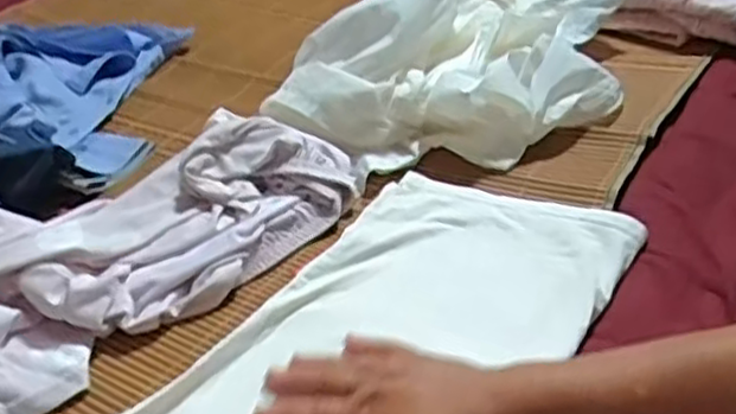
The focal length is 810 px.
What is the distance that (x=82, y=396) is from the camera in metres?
0.604

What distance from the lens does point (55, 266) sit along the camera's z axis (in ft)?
2.145

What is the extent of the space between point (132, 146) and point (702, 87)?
23.42 inches

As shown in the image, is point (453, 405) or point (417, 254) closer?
point (453, 405)

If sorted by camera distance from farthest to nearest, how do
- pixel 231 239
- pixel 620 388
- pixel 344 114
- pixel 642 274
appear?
pixel 344 114 > pixel 231 239 > pixel 642 274 > pixel 620 388

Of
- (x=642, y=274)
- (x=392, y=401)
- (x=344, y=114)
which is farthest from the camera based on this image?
(x=344, y=114)

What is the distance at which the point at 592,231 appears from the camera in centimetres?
65.0

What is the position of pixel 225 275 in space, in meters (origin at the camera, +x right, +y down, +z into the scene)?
(-0.113, 0.055, 0.665)

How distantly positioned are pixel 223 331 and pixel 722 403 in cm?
38.1

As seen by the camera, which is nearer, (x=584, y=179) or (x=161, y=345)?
(x=161, y=345)

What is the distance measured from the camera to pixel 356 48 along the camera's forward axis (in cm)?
83.5

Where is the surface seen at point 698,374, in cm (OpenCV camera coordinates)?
(18.0, 9.1, 43.0)

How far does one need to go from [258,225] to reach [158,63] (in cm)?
44.5

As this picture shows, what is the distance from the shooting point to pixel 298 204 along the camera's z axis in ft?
2.418

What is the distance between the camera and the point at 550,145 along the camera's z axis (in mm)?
752

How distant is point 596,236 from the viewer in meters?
0.645

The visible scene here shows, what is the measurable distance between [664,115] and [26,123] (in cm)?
64.6

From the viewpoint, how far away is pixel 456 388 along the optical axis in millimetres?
495

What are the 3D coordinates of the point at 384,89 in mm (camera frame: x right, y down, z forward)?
(16, -113, 780)

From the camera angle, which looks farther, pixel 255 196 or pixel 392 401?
pixel 255 196

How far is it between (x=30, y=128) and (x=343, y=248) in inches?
15.97

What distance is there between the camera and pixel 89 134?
0.935m

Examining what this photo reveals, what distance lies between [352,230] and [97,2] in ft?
2.612
